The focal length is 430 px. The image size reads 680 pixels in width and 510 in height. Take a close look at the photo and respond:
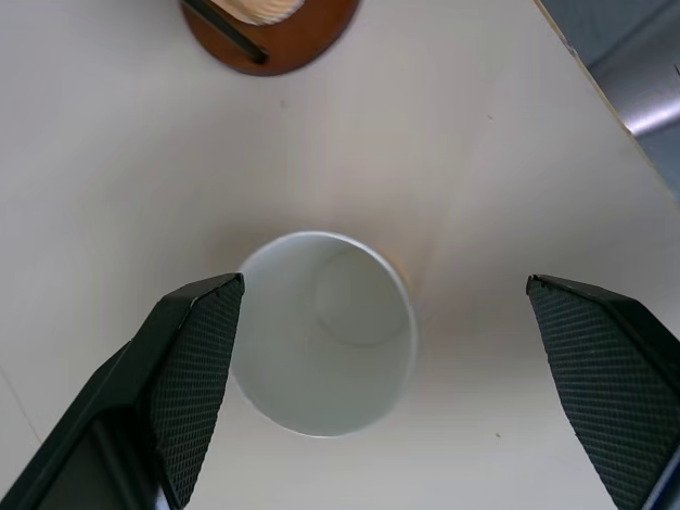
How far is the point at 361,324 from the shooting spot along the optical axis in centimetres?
22.7

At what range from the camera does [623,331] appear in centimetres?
7.0

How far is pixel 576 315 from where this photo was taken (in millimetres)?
84

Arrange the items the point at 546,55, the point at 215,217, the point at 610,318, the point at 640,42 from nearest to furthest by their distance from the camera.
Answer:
the point at 610,318 < the point at 546,55 < the point at 215,217 < the point at 640,42

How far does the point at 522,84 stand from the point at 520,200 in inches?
2.16

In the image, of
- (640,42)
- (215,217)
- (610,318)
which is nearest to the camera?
(610,318)

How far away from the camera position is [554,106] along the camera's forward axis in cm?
20.0

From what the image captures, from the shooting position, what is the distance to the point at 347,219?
22.6cm

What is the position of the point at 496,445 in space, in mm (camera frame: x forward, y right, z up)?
(191, 70, -86)

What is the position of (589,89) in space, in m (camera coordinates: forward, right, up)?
(0.196, 0.116, 0.077)

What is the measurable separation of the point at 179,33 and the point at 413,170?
0.15m

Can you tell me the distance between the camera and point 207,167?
23.8cm

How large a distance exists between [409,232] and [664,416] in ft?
0.54

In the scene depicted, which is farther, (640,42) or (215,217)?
(640,42)

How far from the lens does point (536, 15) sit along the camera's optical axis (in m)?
0.20

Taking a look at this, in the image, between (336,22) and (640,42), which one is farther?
(640,42)

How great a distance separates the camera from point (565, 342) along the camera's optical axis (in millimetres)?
89

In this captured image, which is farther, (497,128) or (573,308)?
(497,128)

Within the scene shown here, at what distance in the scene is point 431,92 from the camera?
21.0 centimetres

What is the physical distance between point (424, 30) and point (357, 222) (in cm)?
9.9

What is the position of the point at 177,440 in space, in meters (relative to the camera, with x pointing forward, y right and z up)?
(0.066, -0.025, -0.029)

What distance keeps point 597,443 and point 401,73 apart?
18.4 centimetres

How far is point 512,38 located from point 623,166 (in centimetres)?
7.9
